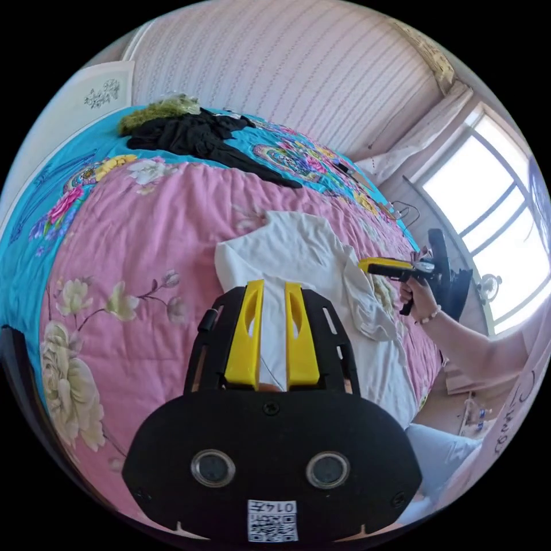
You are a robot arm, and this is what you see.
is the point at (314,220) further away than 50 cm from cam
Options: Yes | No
No
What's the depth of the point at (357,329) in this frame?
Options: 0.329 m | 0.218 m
0.329 m
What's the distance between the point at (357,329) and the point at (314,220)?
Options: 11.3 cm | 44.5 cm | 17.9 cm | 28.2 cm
28.2 cm
